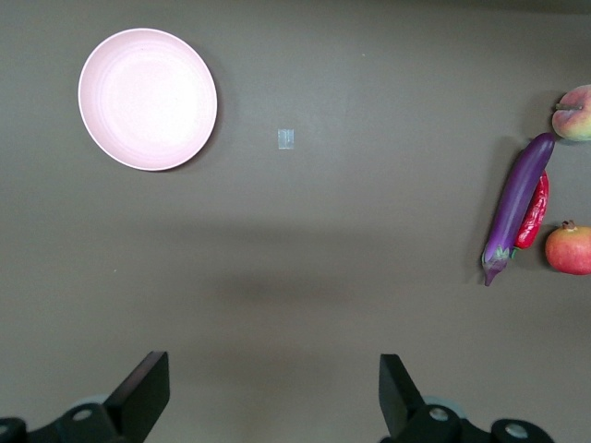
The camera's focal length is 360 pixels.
**Question:** Quick question, how long is the eggplant? [millimeters]
**Answer:** I'd say 241 millimetres.

**Question:** Judging by the image, how wide do you think the pink plate is? [millimeters]
**Answer:** Around 198 millimetres, I'd say.

**Question:** How far is the eggplant from where the picture was taken? [millimeters]
**Answer:** 536 millimetres.

